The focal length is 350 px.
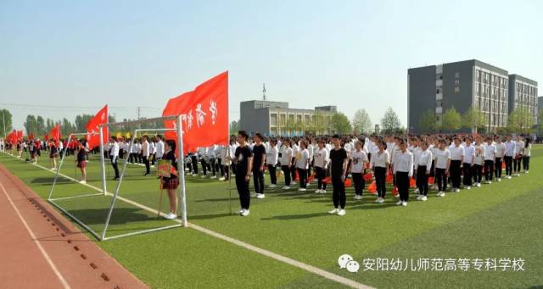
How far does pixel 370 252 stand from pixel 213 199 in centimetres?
630

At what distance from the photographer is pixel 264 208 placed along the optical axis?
9453 millimetres

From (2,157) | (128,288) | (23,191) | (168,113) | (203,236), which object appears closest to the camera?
(128,288)

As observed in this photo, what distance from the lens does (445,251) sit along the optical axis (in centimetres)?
579

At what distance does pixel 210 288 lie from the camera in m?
4.60

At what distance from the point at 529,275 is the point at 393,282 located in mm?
1882

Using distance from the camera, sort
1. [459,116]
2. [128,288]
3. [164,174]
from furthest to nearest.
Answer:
[459,116] > [164,174] > [128,288]

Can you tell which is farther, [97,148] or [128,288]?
[97,148]

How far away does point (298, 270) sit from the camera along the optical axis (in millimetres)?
5078

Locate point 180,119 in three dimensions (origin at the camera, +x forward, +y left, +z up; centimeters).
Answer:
(772, 200, 56)

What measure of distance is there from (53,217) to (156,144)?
1248 cm

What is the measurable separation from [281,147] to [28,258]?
13200 millimetres

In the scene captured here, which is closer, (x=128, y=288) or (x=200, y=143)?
(x=128, y=288)

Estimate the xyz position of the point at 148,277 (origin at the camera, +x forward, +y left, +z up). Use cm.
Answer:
(498, 174, -189)

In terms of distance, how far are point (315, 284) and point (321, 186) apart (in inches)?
317

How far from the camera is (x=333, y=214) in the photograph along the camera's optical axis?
8586mm

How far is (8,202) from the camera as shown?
11211mm

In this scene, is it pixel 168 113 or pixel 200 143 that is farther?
pixel 168 113

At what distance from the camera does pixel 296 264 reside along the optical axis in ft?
17.4

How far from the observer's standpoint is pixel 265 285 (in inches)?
182

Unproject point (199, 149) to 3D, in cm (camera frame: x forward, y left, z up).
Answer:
(1916, 391, -28)

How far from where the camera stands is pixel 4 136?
217 feet

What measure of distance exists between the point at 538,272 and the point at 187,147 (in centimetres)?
696
